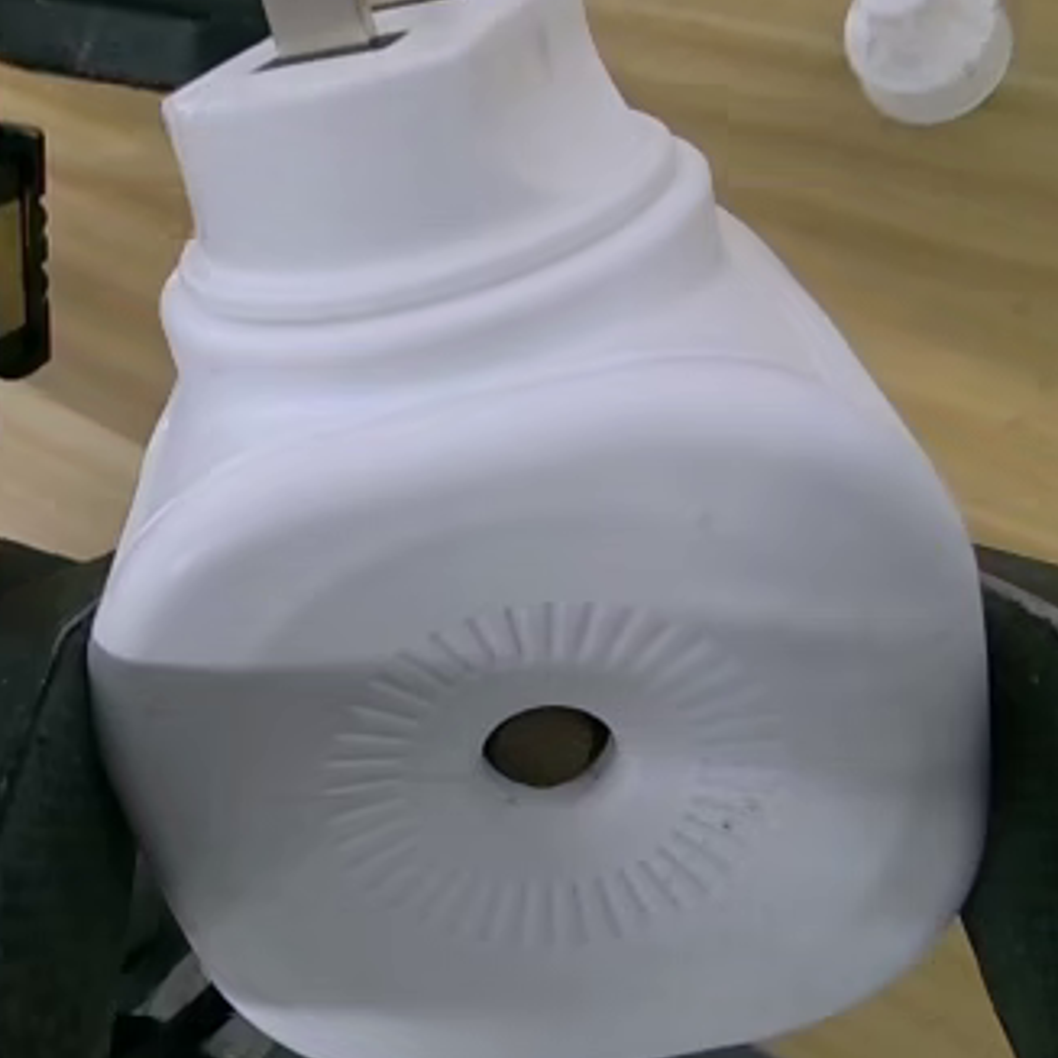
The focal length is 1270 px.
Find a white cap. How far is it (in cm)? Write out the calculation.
Position in the image: (926, 30)
Endpoints: (845, 14), (1011, 60)
Apparent span = √((1011 - 845)² + (60 - 14)²) = 172 px
Actual span ≈ 3.2 cm
Depth = focal length × actual span / apparent span = 1270 × 3.2 / 172 = 23.6 cm
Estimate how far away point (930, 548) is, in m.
0.073
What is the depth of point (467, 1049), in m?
0.089
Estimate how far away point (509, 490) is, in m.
0.070
